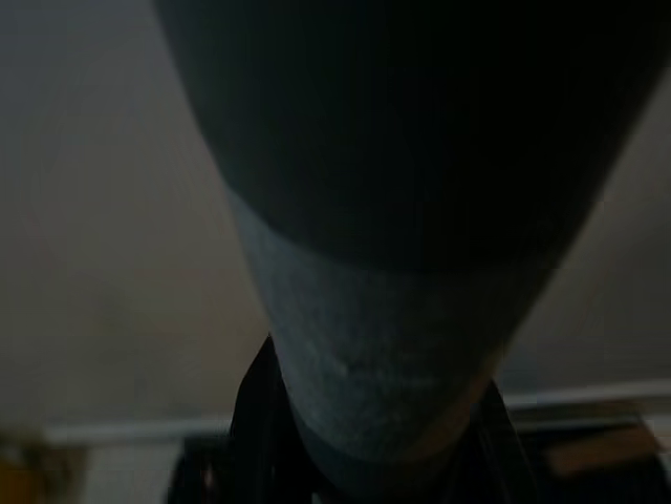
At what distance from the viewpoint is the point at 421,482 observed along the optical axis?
6.9 centimetres

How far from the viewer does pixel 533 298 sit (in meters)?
0.056

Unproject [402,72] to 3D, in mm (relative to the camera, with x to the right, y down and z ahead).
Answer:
(6, -16, 38)

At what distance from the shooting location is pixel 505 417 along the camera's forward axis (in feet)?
0.221

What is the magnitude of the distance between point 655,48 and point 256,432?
0.066 meters

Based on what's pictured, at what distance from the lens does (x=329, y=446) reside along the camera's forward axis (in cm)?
6.6

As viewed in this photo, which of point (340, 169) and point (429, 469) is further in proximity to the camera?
point (429, 469)

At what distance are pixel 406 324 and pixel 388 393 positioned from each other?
0.013m

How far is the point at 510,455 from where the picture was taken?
61mm

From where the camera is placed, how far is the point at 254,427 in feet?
0.208

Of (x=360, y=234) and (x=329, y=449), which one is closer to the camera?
(x=360, y=234)

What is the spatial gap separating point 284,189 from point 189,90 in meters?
0.017

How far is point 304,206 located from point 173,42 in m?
0.022

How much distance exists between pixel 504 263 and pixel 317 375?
3.1 cm

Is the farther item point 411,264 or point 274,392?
point 274,392

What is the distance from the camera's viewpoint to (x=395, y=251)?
0.046 metres

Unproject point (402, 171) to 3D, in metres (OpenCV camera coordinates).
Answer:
(0.006, -0.008, 0.043)

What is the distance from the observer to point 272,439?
63 mm

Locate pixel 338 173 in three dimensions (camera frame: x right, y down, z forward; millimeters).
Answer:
(0, -8, 44)

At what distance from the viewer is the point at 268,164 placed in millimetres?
46
